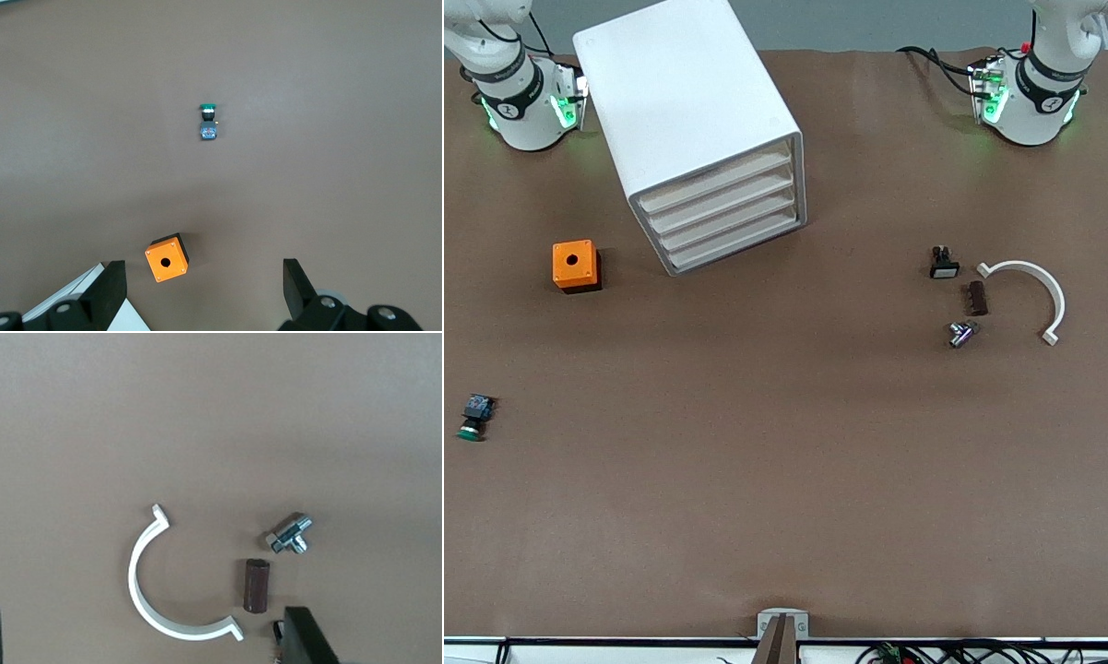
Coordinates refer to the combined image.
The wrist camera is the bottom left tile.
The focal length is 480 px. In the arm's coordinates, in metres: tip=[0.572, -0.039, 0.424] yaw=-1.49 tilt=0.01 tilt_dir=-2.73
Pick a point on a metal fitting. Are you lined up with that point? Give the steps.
Metal fitting: at (289, 535)
Spot straight below the gripper: (164, 470)
Gap right in the picture: about 0.151 m
Gap up in the picture: about -0.080 m
Picture right, in the arm's axes = (cos(yaw), sin(yaw)) = (cos(-1.49), sin(-1.49)) = (0.081, -0.997)
Picture up, in the arm's axes = (-sin(yaw), cos(yaw)) = (0.997, 0.081)
Move = gap right * picture right + gap up * picture up = 0.151 * (0.081, -0.997) + (-0.080) * (0.997, 0.081) = (-0.068, -0.157) m
New position = tip + move = (0.572, -0.039) + (-0.068, -0.157) = (0.504, -0.196) m
Distance to move = sqrt((-0.068)^2 + (-0.157)^2) = 0.171 m
Lined up (within 0.02 m)? 0.171 >= 0.02, so no
